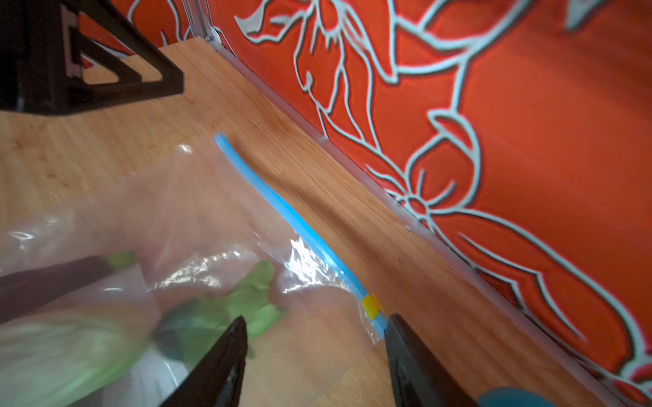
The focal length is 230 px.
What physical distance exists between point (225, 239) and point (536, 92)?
0.280 m

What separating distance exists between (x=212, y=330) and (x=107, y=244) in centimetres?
13.5

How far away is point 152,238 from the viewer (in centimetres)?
23.0

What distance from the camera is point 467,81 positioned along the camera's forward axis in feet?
0.597

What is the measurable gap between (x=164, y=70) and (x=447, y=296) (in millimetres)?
301

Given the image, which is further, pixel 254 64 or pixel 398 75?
pixel 254 64

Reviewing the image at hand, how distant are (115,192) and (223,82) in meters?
0.214

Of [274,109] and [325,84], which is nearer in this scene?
[325,84]

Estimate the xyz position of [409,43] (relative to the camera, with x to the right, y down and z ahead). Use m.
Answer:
(0.080, -0.125, 0.200)

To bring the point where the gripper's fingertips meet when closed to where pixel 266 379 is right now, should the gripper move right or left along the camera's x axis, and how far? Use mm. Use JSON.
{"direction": "left", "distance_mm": 40}

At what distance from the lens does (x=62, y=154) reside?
26.9 cm

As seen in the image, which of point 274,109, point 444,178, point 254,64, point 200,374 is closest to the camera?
point 200,374

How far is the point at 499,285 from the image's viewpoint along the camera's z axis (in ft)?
0.820

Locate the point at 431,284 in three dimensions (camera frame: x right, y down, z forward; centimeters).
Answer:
(11.6, 8.5, 23.4)

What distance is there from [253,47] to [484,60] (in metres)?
0.343

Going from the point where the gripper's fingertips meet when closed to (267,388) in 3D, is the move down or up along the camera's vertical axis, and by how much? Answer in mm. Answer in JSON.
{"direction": "down", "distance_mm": 91}

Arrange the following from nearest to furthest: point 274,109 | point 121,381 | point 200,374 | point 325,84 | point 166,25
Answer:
point 200,374, point 121,381, point 325,84, point 274,109, point 166,25

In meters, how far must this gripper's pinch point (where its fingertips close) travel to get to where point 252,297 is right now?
0.136

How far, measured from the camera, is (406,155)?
0.848 feet

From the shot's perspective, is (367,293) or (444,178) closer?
(367,293)

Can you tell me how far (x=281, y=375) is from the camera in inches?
7.25

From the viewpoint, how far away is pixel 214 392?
0.065 m

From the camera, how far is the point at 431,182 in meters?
0.252

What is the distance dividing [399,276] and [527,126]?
6.25 inches

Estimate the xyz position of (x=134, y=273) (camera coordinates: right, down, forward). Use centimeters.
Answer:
(-17.0, 6.7, 21.2)

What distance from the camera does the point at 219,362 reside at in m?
0.069

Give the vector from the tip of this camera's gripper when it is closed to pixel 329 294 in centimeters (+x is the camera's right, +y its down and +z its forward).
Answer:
(1.2, 3.8, 12.5)
